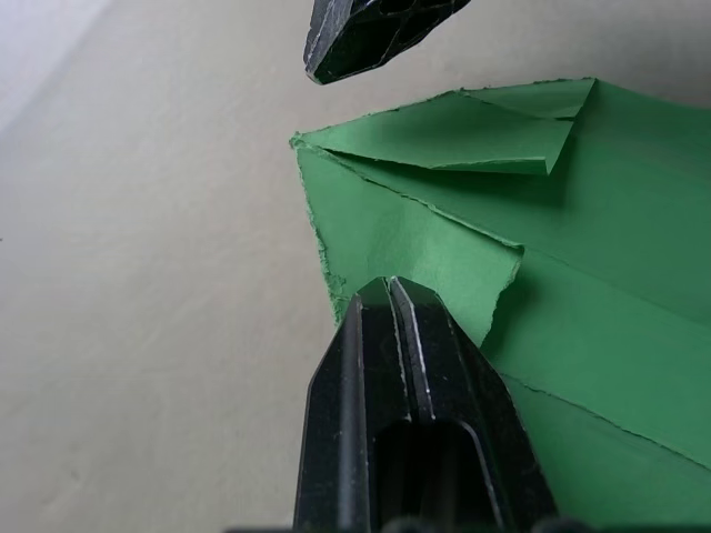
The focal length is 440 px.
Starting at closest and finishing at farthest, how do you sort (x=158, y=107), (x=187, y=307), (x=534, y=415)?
(x=534, y=415) → (x=187, y=307) → (x=158, y=107)

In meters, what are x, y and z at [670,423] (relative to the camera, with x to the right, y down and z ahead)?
(0.062, 0.031, 0.085)

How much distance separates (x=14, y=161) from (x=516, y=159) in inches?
5.96

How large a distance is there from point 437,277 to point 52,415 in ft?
0.312

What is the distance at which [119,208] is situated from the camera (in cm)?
12.6

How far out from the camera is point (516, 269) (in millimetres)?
102

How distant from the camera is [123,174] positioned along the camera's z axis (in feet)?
0.432

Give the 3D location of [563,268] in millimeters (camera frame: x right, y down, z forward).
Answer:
(49, 1, 102)

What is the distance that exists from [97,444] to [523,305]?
10.0 centimetres

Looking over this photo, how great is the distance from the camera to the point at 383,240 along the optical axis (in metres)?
0.110

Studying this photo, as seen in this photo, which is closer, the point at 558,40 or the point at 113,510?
the point at 113,510

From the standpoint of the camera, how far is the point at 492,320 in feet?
0.316

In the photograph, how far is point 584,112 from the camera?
13.0cm

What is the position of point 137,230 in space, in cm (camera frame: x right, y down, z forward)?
(-6.2, -1.0, 12.2)

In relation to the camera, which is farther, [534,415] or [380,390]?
[534,415]

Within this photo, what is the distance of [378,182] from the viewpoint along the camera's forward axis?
11.7 cm

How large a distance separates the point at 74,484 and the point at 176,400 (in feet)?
0.085

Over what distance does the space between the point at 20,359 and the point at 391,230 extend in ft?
0.320

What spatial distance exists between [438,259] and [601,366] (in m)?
0.042

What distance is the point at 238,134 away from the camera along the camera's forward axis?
0.137 metres

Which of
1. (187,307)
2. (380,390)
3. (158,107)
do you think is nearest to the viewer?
(380,390)

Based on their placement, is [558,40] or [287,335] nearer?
[287,335]

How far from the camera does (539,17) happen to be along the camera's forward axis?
0.154 meters
